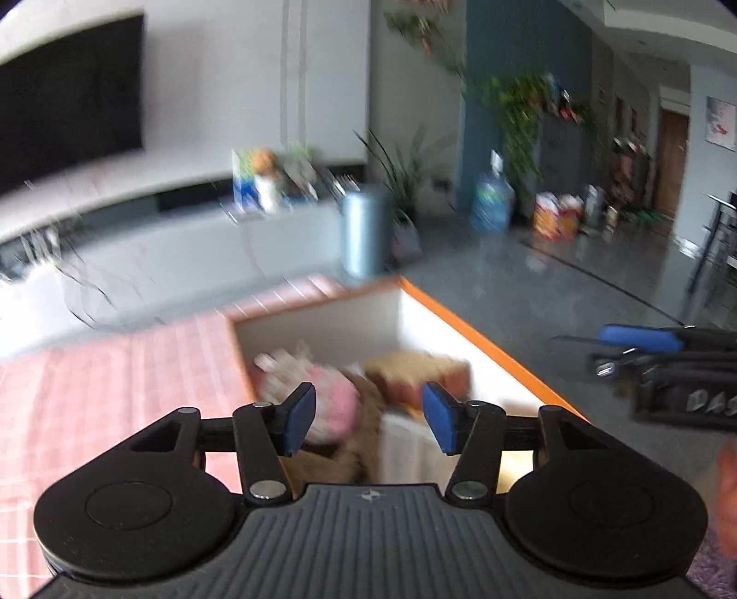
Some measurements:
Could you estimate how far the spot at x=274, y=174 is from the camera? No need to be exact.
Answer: 1.5 m
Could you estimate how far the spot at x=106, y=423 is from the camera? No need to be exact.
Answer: 0.3 m
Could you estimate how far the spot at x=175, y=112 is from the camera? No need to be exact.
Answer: 1.2 m
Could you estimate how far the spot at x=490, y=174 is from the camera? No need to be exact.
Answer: 2.3 m
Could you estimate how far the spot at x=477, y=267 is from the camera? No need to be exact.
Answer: 1.8 m
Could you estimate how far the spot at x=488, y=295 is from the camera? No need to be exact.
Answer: 1.5 m
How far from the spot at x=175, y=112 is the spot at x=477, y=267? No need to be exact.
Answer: 1.7 m
